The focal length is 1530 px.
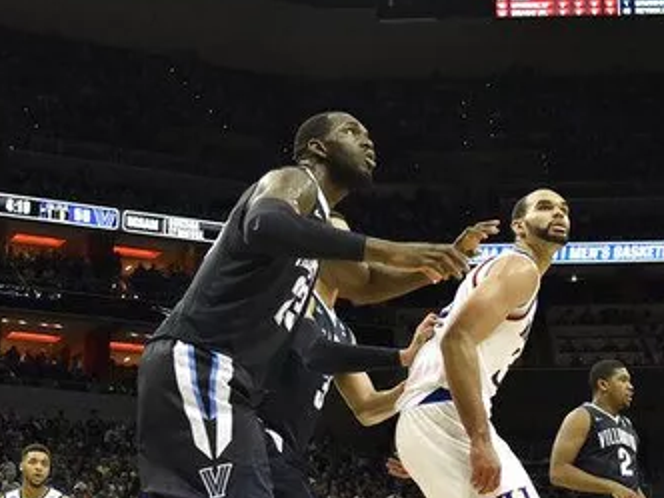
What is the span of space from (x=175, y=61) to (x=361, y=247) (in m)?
32.4

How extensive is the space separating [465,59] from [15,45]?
10.8 meters

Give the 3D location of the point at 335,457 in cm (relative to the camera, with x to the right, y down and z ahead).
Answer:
(7, 426, 3164)

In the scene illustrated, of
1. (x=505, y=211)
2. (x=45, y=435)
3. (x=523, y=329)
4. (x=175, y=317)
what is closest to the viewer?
(x=175, y=317)

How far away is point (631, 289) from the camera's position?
117 ft

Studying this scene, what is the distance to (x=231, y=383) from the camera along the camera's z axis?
16.7 feet

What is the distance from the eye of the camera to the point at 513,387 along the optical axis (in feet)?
112

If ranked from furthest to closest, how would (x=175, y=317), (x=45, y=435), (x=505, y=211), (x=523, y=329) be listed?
(x=505, y=211), (x=45, y=435), (x=523, y=329), (x=175, y=317)

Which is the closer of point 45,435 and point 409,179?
point 45,435

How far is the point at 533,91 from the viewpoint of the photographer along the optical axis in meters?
36.9

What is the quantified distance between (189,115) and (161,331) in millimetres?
30829

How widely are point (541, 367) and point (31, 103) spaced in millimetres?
12753

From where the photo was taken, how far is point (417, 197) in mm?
34745

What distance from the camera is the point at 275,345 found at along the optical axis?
17.5 ft

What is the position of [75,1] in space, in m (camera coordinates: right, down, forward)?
(-6.01, -5.80, 35.88)

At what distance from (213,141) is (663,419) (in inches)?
474

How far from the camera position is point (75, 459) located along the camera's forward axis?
28097 millimetres

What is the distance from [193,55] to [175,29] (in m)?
0.75

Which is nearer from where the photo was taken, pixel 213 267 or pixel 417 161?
pixel 213 267

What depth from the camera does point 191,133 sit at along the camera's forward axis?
35.5 metres

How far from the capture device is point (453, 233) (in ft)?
111

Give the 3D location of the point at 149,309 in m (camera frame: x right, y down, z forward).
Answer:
(-3.94, 1.29, 33.31)

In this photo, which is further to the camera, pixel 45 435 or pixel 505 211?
pixel 505 211
